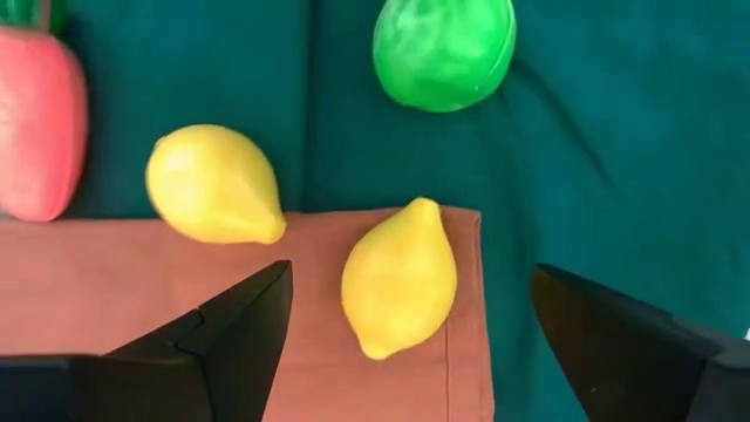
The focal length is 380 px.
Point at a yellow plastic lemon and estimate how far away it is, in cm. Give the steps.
Location: (399, 279)
Edges: (377, 225), (426, 339)
Apparent size = sqrt((426 - 377)**2 + (339 - 225)**2) = 124 px
True size ~ 4.6 cm
Distance = focal length * true size / apparent size = 380 * 4.6 / 124 = 14.1 cm
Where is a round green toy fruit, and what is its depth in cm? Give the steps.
Location: (445, 49)
Edges: (373, 56), (511, 56)
Apparent size = 511 - 373 = 138 px
True size ~ 4.8 cm
Distance = focal length * true size / apparent size = 380 * 4.8 / 138 = 13.2 cm
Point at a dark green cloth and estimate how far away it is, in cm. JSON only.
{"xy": [586, 164], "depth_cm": 15.7}
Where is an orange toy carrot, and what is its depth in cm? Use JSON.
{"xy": [41, 123], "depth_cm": 14.0}
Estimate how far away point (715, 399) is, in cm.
5.7
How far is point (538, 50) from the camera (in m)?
0.16
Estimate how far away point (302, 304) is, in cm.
16.4
